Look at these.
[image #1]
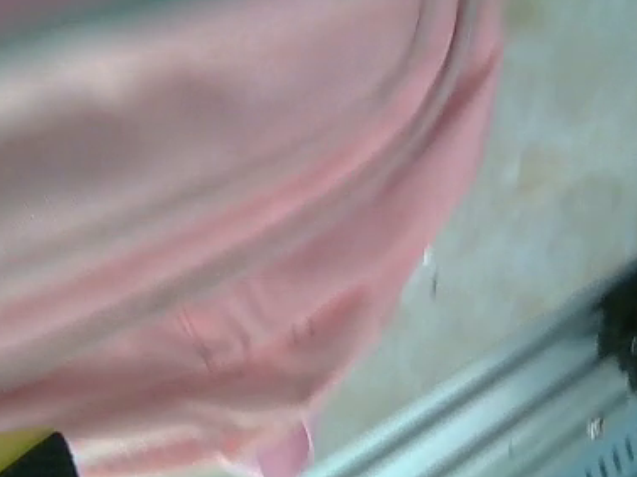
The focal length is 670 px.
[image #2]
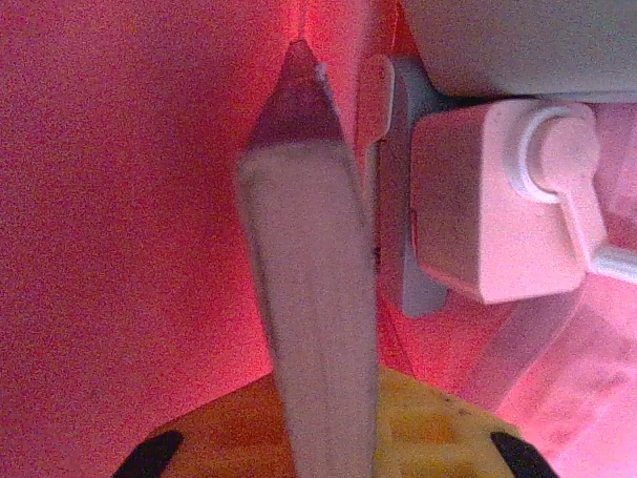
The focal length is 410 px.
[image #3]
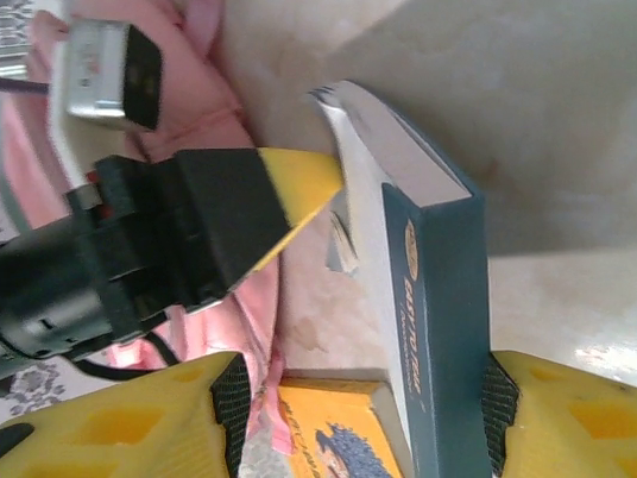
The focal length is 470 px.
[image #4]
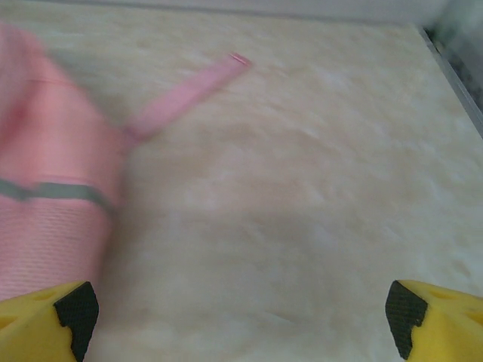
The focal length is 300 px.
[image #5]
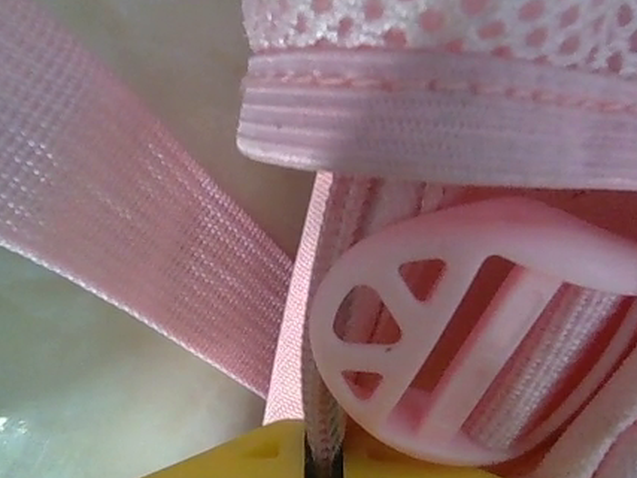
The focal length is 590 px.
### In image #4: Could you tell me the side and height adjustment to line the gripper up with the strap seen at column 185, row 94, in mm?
It needs 59 mm left and 22 mm up.

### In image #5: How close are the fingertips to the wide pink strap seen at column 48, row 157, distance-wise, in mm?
Roughly 61 mm.

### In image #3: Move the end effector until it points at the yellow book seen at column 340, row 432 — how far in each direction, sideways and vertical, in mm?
Just 15 mm left and 205 mm down.

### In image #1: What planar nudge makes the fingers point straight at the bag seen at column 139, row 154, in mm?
You'd go 64 mm left and 18 mm up.

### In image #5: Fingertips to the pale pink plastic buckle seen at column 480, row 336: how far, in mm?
That's about 41 mm.

